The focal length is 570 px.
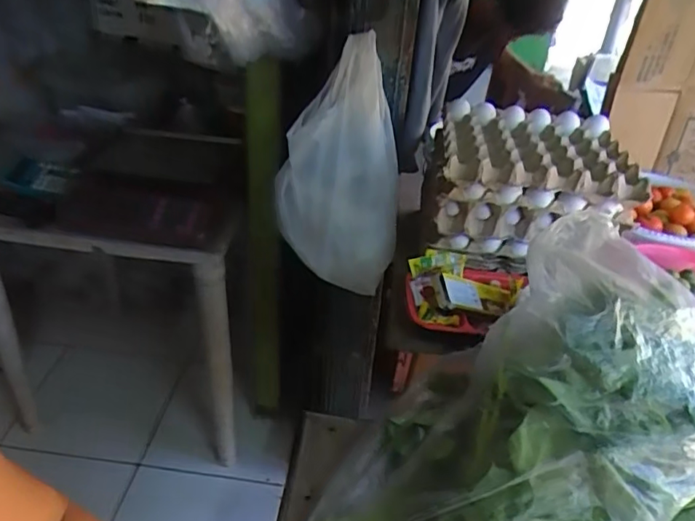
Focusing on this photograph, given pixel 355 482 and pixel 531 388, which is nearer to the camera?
pixel 531 388

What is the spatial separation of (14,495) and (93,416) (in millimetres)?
1481

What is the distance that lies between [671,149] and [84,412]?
1645 millimetres

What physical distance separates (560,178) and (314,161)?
374 mm

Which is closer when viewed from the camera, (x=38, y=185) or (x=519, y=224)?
(x=519, y=224)

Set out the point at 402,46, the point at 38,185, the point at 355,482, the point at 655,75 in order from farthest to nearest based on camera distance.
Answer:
the point at 38,185 > the point at 655,75 > the point at 402,46 > the point at 355,482

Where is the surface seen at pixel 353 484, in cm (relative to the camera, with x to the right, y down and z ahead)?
(0.7, 26.5, 67.1)

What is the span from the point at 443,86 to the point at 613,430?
1.151m

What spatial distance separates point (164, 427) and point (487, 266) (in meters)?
1.030

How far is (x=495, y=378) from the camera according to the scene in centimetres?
60.1

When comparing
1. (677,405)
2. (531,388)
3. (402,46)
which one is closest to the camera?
(677,405)

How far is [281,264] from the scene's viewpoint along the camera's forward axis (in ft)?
4.645

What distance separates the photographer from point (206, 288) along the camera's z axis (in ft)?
3.692

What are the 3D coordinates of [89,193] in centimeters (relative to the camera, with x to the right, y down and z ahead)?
(-57.1, -14.8, 125.9)

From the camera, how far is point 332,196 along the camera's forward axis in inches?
36.54

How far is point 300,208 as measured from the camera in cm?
94.7

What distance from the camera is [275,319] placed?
1.605 metres

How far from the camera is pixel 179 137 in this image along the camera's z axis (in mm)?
1348

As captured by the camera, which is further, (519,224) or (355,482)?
(519,224)

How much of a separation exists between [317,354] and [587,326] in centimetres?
110.9

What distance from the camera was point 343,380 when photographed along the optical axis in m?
1.579

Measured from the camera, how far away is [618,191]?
81.2 cm

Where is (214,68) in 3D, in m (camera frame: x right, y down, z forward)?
(-0.260, -0.376, 1.109)
